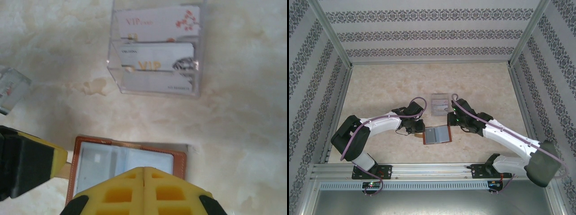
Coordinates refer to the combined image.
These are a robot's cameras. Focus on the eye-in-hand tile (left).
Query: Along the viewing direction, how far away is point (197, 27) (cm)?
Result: Approximately 18.0 cm
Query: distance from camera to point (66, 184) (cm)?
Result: Approximately 25.2 cm
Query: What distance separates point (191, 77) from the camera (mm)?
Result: Approximately 196 mm
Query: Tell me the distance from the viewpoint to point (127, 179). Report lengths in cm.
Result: Approximately 7.6 cm
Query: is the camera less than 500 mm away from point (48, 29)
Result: Yes
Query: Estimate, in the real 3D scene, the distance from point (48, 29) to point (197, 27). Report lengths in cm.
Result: Approximately 27.2 cm
